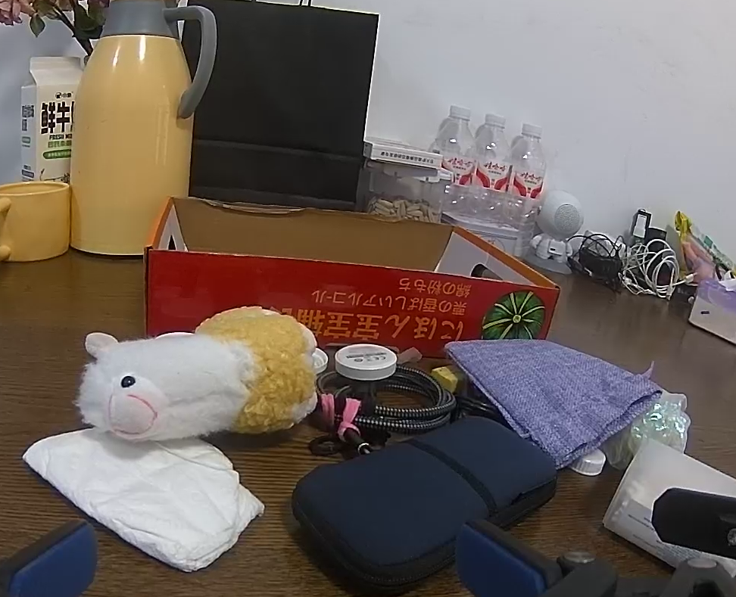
Input: Give the depth of the purple cloth pouch located at (x=553, y=390) relative to the camera. I need it in mm.
Output: Depth: 353 millimeters.
Input: How far away does the yellow jug located at (x=133, y=130) sit from the point where this was shot? I need it in mm.
Output: 544 millimeters.
Input: Compare the milk carton located at (x=47, y=118) with the white folded cloth located at (x=149, y=497): which one is closer to the camera?
Output: The white folded cloth is in front.
Input: So is the black paper bag located at (x=281, y=100) further from the camera than 300 millimeters, would you say? True or false?
Output: True
Input: What's the z-distance of the plush hamster located at (x=198, y=382) from the camera? I need it in mm.
Output: It's 247 millimeters away.
Input: Who's farther from the camera here, the frosted plastic box located at (x=663, y=470) or the navy zip case located at (x=422, y=499)?
Output: I'd go with the frosted plastic box.
